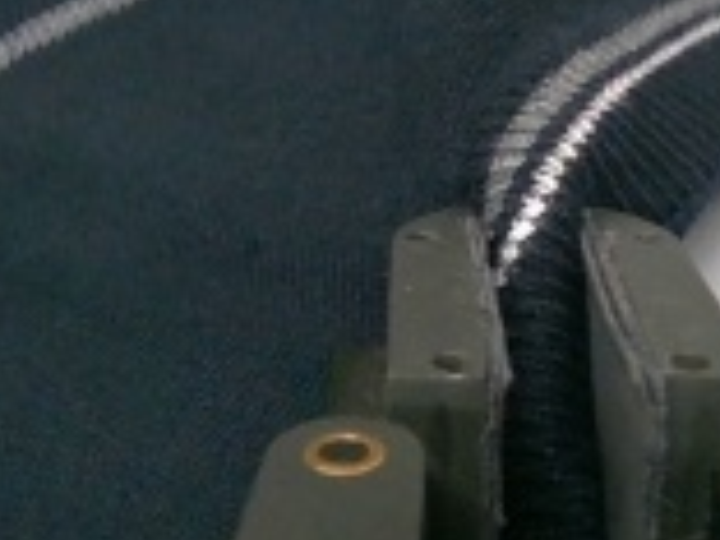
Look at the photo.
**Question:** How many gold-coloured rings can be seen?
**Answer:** One.

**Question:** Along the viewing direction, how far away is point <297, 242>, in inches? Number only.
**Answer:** 6.6

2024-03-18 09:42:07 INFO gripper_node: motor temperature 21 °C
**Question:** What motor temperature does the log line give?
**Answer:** 21 °C

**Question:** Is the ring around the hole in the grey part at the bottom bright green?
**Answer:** No, it's gold or brass coloured.

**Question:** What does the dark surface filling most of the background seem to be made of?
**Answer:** It seems to be made of a knitted or woven fabric.

